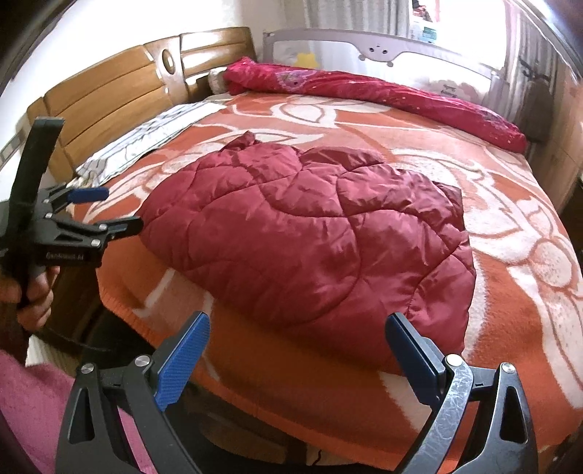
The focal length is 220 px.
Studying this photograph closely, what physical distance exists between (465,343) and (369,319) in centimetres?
16.9

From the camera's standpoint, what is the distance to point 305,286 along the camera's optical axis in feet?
0.676

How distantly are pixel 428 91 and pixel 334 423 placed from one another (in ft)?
5.956

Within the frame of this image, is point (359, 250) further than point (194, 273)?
No

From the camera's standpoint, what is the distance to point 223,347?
264 millimetres

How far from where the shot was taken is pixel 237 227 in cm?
23.9

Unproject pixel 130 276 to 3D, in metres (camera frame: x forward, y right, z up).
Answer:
(0.344, -0.315, -0.050)

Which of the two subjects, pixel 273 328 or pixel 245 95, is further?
pixel 245 95

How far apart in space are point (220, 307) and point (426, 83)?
178.1 centimetres

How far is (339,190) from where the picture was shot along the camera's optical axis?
0.268 m

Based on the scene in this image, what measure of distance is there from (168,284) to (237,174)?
0.674 feet

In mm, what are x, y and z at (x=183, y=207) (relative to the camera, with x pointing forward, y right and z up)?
(275, -153, 58)

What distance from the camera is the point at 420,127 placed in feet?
2.292

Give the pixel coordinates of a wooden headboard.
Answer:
[108,91]

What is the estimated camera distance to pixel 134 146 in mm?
638

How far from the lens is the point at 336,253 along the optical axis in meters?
0.217

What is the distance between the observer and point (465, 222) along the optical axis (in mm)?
368

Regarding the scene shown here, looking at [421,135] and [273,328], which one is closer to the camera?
[273,328]
